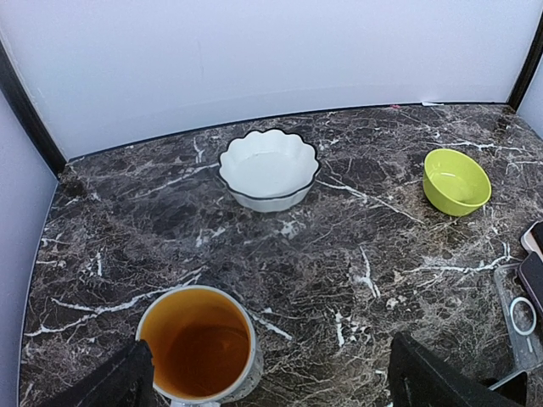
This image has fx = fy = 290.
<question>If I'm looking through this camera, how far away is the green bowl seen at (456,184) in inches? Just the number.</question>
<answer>15.3</answer>
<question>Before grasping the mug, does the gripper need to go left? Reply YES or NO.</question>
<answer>YES</answer>
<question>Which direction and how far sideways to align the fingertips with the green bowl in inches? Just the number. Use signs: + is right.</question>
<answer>11.7</answer>
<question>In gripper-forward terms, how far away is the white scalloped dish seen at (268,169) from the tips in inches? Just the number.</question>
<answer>13.9</answer>
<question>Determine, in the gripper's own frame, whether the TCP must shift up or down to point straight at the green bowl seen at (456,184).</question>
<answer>down</answer>
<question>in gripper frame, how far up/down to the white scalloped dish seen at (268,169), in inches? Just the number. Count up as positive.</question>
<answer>-1.6</answer>
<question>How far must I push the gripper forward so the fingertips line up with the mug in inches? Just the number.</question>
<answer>5.0</answer>
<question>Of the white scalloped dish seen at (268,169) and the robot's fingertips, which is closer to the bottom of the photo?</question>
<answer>the robot's fingertips</answer>
